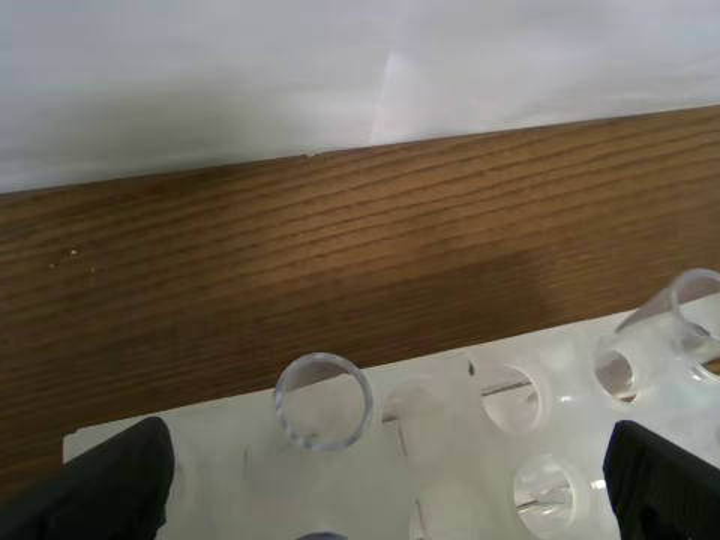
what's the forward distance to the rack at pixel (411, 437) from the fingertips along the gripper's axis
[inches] 0.5 inches
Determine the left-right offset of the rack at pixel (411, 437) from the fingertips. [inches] 0.2 inches right
